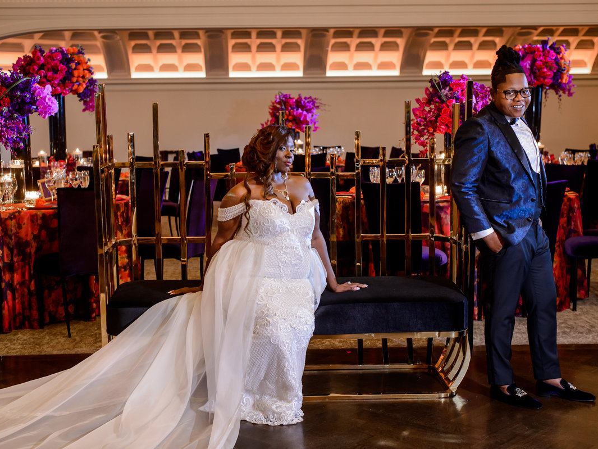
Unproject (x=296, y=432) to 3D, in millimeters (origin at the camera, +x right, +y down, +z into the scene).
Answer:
(-11, 993, 3059)

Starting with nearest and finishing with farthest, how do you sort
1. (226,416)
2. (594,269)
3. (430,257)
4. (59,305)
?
(226,416)
(430,257)
(59,305)
(594,269)

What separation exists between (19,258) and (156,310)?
205cm

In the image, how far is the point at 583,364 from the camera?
398 centimetres

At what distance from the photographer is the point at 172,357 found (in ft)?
10.3

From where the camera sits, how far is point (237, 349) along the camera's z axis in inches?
120

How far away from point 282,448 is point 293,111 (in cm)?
499

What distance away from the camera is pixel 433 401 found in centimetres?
344

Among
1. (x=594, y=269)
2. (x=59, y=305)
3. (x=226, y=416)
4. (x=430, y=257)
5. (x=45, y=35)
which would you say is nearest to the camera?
(x=226, y=416)

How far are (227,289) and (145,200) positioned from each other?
9.25ft

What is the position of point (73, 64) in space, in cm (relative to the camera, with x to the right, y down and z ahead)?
(-233, -165, 657)

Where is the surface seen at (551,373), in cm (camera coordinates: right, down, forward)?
(135, 80, 345)

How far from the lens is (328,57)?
40.8 feet

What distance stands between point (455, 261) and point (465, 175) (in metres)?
0.78

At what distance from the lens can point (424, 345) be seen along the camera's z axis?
4471 millimetres

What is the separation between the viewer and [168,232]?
9317mm

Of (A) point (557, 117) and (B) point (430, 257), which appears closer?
(B) point (430, 257)

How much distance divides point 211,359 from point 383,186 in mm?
1552

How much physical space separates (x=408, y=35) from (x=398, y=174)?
7100 mm

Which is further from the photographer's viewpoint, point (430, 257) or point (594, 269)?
point (594, 269)

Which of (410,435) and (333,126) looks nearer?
(410,435)

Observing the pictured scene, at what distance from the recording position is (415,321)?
11.1 ft

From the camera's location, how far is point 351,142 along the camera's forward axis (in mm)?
12788
